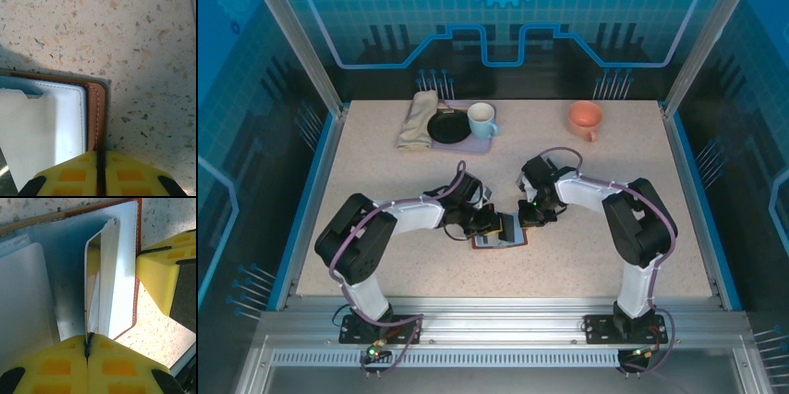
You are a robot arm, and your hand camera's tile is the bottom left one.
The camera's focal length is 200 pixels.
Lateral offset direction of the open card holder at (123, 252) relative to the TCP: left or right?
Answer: I'm going with right.
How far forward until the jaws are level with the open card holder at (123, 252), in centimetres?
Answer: 5.2 cm in the pointing direction.
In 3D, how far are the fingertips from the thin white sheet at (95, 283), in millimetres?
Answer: Looks like 30 mm.
